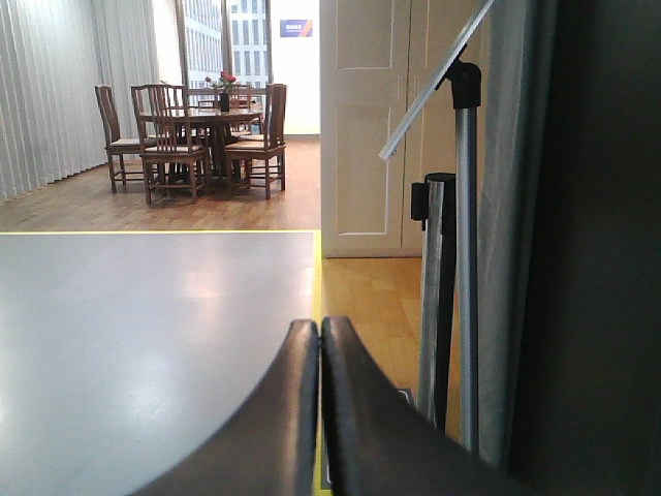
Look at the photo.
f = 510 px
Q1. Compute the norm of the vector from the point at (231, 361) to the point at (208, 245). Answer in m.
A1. around 1.550 m

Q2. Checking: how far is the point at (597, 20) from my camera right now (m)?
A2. around 0.821 m

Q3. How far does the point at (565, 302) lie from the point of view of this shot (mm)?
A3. around 944 mm

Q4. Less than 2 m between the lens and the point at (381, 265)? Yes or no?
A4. no

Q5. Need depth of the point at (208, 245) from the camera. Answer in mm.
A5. around 3675 mm

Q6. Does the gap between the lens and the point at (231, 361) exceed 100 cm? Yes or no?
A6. yes

